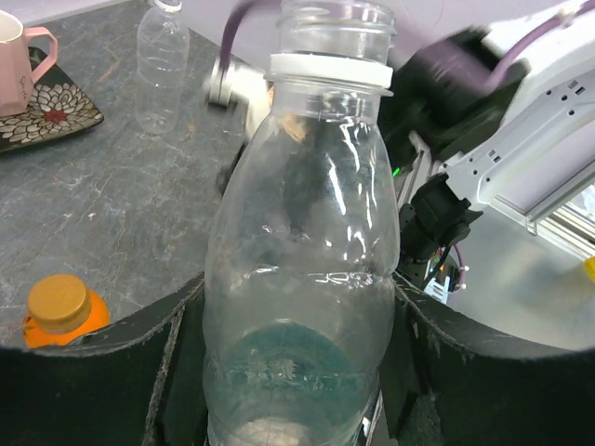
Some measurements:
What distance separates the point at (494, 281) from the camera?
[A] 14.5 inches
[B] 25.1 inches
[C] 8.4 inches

[B]

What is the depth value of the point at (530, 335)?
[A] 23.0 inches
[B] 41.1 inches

[A]

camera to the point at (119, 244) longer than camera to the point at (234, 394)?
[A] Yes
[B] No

[A]

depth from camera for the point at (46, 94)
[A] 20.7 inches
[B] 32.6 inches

[A]

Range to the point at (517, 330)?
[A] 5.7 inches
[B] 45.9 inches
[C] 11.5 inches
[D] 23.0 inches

[D]

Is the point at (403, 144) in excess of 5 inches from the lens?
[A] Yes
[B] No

[A]

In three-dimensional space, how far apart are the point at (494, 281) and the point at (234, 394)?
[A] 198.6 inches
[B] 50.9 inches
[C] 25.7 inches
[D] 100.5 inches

[C]

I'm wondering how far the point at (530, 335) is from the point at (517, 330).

1.0 inches

